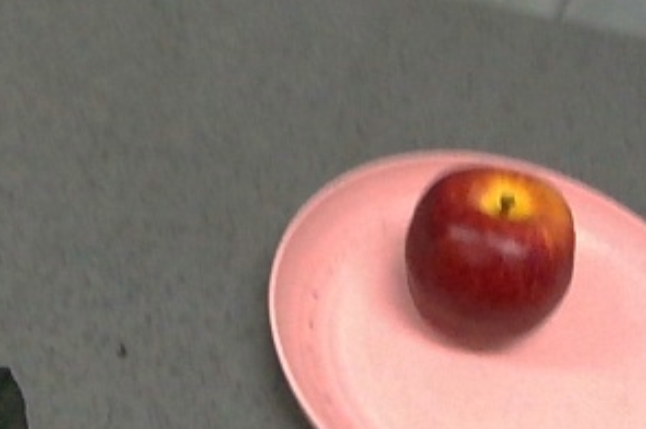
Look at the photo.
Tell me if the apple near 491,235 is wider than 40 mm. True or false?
true
